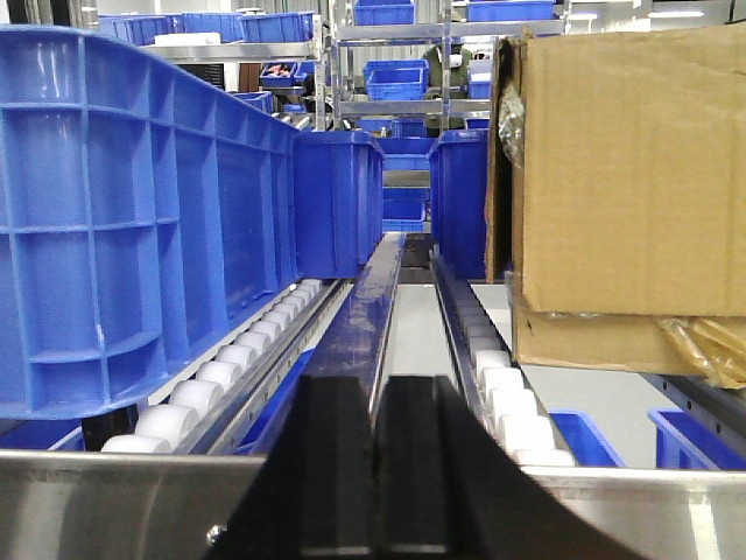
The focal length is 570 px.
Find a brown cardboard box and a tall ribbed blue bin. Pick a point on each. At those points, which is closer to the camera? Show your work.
Brown cardboard box: at (635, 186), depth ≈ 31.4 cm
Tall ribbed blue bin: at (127, 221), depth ≈ 26.5 cm
Compare the depths: 26.5 < 31.4
Closer: tall ribbed blue bin
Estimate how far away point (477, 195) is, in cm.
64.5
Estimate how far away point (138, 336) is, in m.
0.271
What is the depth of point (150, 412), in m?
0.281
